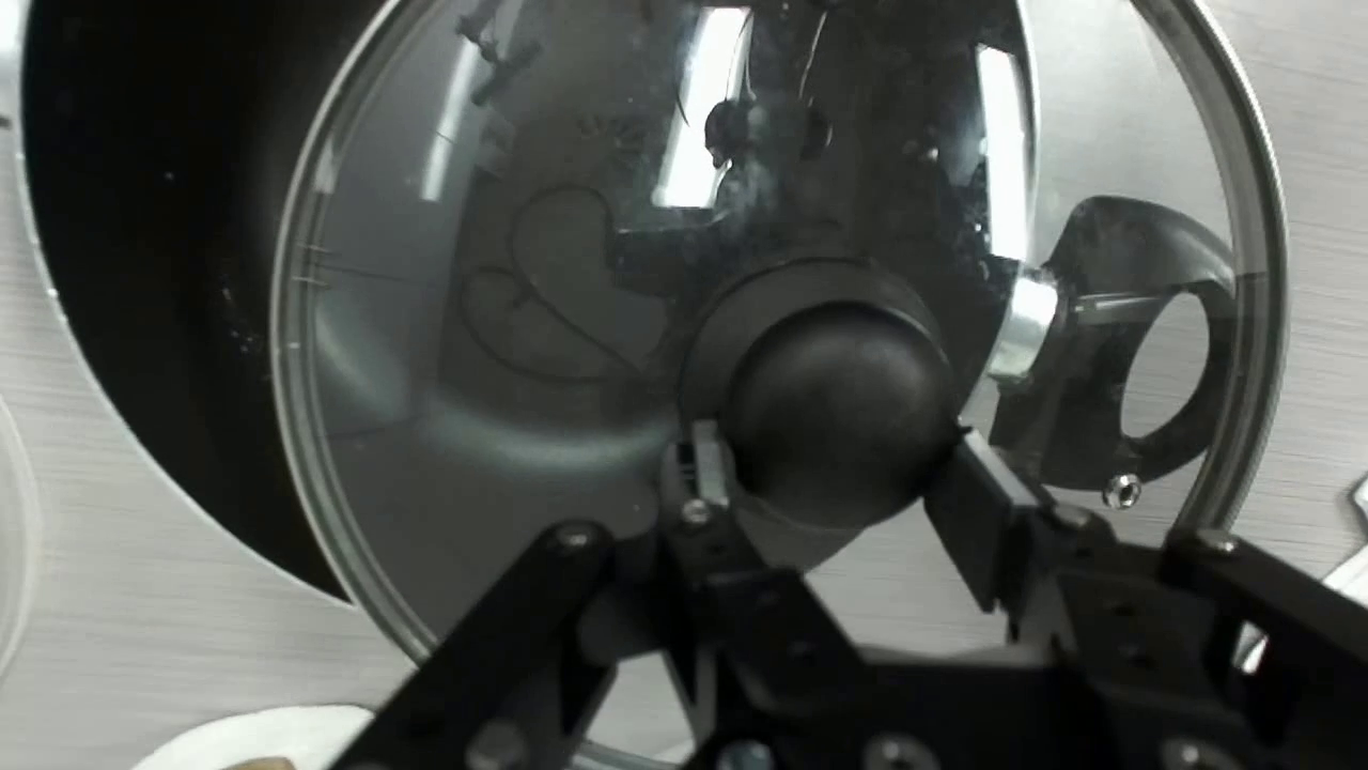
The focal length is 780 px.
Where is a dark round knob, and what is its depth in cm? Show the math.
Position in the image: (838, 413)
Edge pixels: (808, 309), (874, 522)
Size in the image = sqrt((874 - 808)^2 + (522 - 309)^2) = 223 px
Real size ≈ 4.5 cm
Depth = focal length * real size / size in the image = 780 * 4.5 / 223 = 15.7 cm
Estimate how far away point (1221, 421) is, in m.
0.217
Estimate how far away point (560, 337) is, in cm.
20.3
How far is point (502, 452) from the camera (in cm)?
21.1
